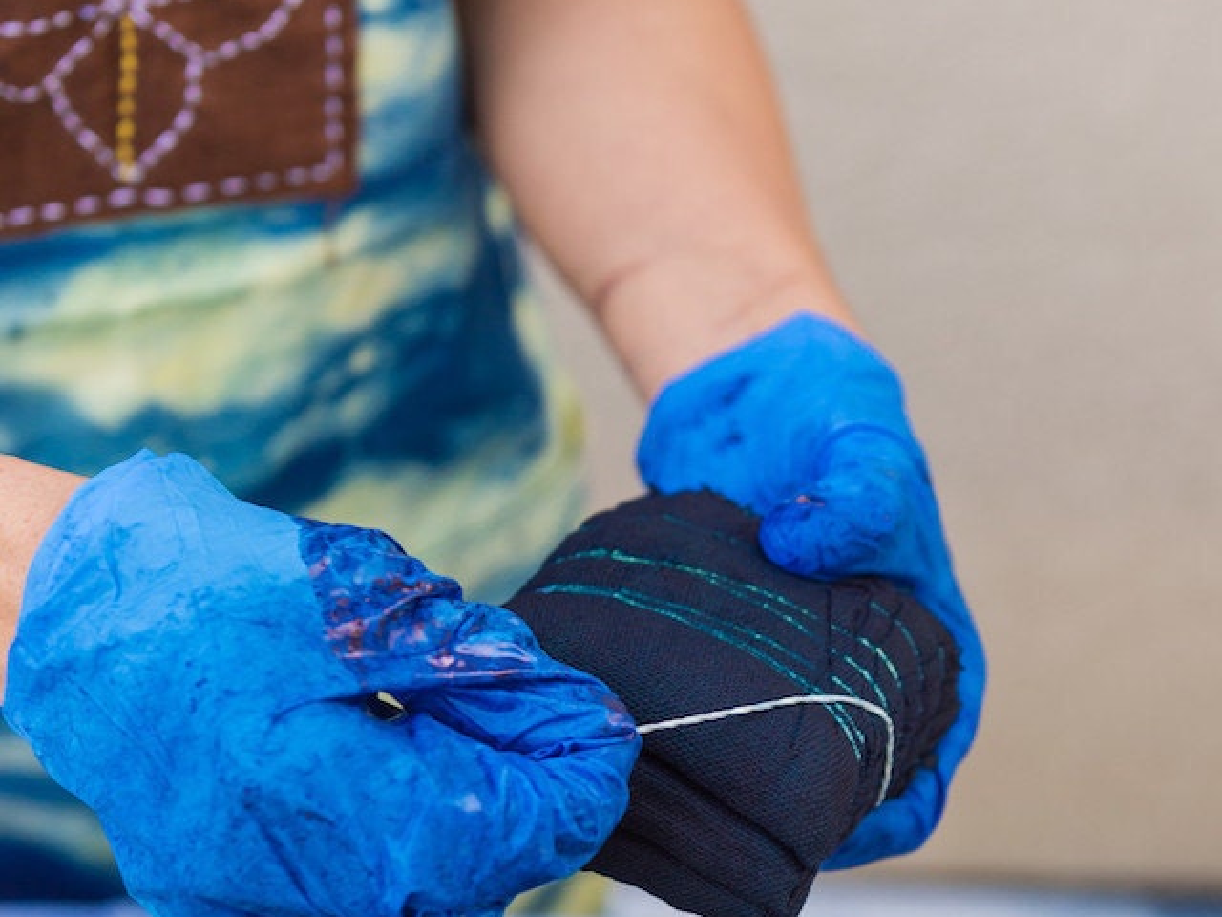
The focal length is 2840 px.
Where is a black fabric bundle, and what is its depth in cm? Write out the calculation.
Location: (716, 658)
Edges: (621, 507), (835, 849)
Span in the image = √((835 - 621)² + (849 - 507)²) = 403 px
Actual span ≈ 11.5 cm
Distance from the camera = focal length · actual span / span in the image = 2840 · 11.5 / 403 = 81.0 cm
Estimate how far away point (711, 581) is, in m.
0.835
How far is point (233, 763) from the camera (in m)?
0.718
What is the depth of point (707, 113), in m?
1.037
